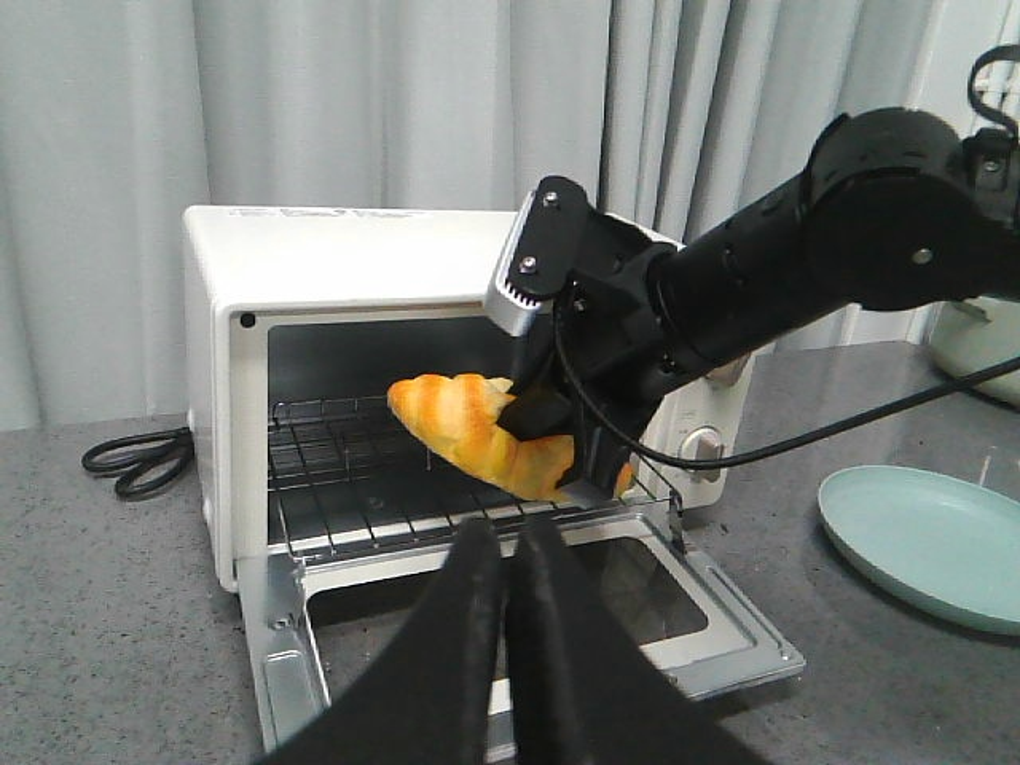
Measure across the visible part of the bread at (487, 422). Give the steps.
Physical span ≈ 5.9 cm
Opposite edges: (463, 471), (508, 381)
Span in pixels = √((508 − 463)² + (471 − 381)²) = 101 px
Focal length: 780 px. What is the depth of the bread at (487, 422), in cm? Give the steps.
Depth = focal length × physical span ÷ span in pixels = 780 × 5.9 ÷ 101 = 45.6 cm
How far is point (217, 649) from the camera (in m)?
0.444
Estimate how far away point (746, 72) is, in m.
0.828
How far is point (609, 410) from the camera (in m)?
0.369
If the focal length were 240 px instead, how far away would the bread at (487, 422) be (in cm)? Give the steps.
Depth = focal length × physical span ÷ span in pixels = 240 × 5.9 ÷ 101 = 14.0 cm
